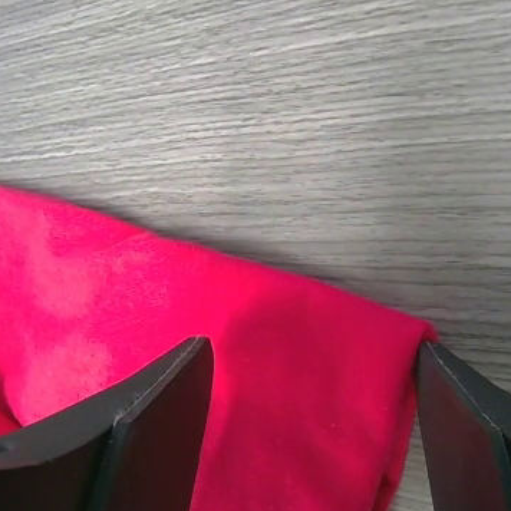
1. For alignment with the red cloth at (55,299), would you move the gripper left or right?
Left.
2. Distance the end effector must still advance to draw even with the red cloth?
About 3.7 cm, forward only.
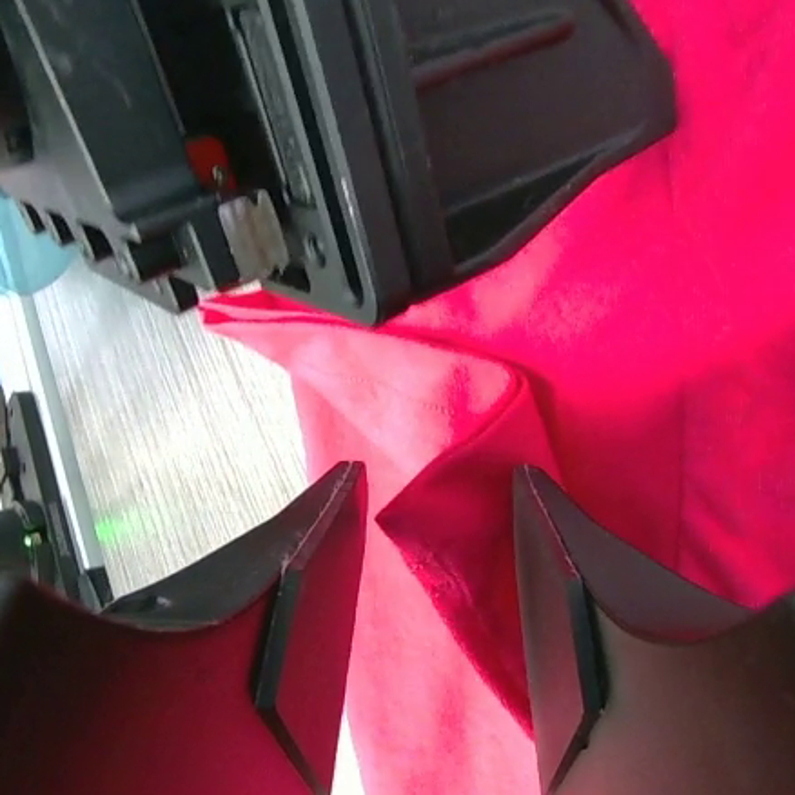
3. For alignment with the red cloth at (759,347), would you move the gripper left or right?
Right.
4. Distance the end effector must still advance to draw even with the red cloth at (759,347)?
About 0.6 cm, forward only.
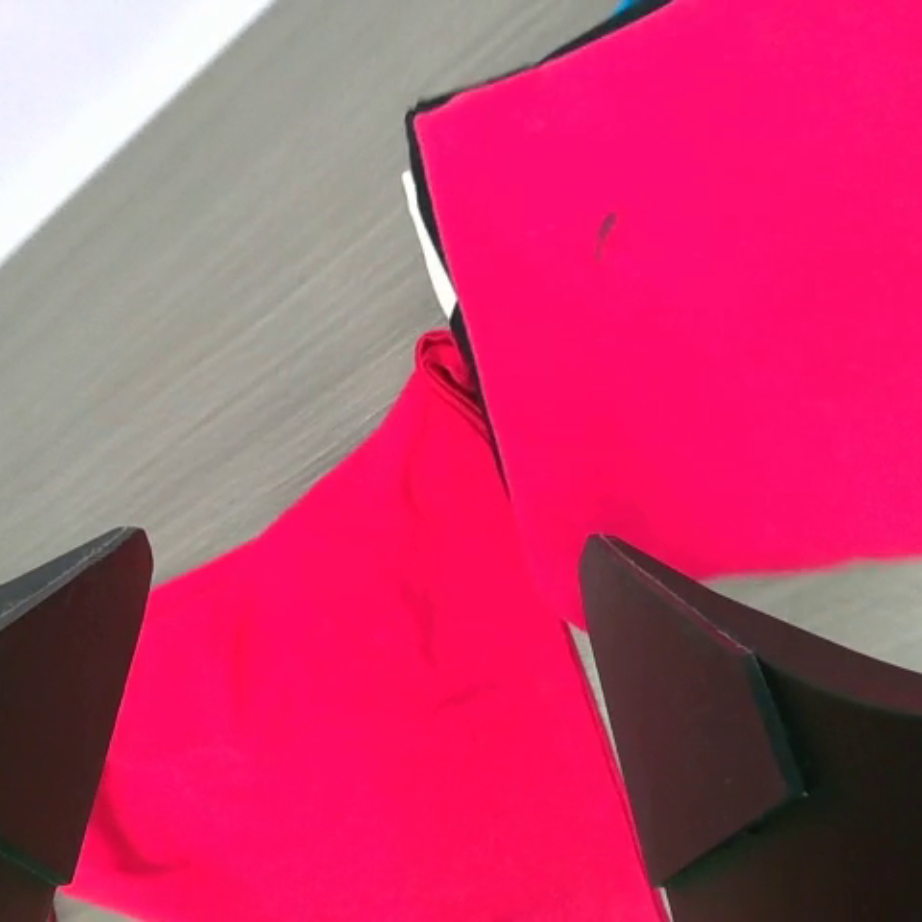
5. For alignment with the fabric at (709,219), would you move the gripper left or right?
Right.
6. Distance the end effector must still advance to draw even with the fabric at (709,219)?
About 13.8 cm, forward only.
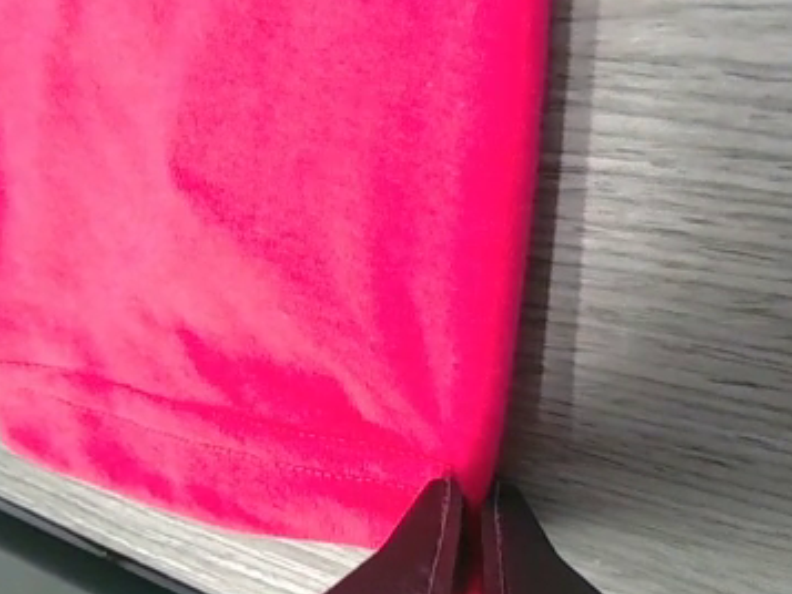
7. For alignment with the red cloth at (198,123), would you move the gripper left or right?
Left.
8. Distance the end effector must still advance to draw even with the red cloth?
About 4.6 cm, forward only.
